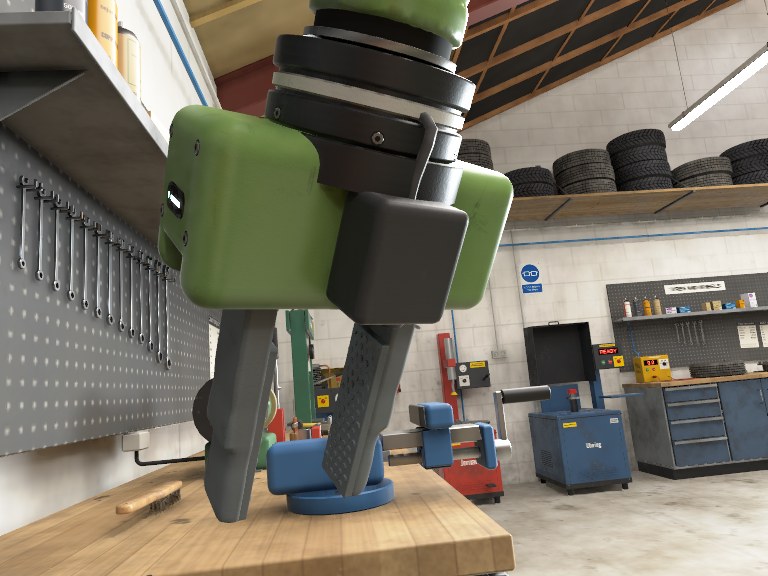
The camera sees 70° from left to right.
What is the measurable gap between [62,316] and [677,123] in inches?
223.31

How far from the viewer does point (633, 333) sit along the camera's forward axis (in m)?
5.914

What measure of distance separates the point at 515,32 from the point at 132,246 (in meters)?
4.234

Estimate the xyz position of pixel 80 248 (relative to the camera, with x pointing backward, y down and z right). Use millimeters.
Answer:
(-1160, -83, -637)

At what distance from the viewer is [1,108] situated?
76.0 cm

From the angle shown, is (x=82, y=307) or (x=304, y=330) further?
(x=304, y=330)

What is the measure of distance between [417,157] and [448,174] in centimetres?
1.5

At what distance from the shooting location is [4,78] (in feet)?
2.520

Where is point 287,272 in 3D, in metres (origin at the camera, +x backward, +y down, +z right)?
(-0.159, -0.004, -0.028)

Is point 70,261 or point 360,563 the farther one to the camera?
point 70,261

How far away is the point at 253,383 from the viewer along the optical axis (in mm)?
181

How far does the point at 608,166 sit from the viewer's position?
18.376 feet

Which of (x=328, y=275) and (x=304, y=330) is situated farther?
(x=304, y=330)

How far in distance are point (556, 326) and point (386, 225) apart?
5.787m

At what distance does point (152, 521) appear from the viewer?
85.9cm

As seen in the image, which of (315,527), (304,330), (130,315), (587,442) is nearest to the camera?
(315,527)

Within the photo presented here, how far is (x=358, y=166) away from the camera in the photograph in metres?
0.151

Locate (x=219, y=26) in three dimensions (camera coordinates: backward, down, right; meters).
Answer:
(-2.862, -1.354, -0.852)

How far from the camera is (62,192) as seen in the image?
1.098m

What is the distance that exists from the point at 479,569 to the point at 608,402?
5.707m

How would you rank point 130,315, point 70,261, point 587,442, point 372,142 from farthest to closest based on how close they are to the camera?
point 587,442 → point 130,315 → point 70,261 → point 372,142

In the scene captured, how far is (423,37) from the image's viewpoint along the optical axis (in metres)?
0.156

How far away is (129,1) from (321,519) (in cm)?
181.5
